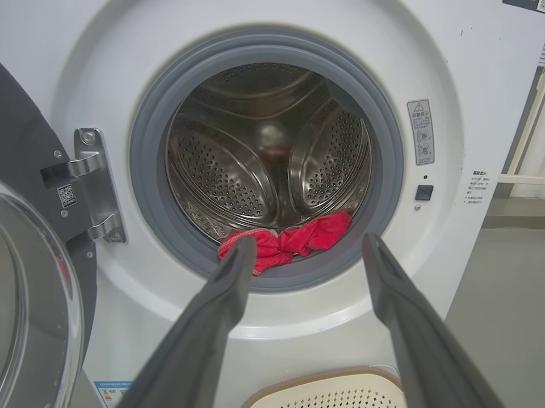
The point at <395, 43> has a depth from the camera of 0.265 metres.
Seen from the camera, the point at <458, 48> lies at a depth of 0.255 metres.
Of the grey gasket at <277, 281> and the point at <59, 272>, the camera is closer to the point at <59, 272>.
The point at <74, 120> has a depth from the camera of 0.298 metres.
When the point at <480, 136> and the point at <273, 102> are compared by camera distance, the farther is the point at <273, 102>.
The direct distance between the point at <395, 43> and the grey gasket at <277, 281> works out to 0.333 metres.
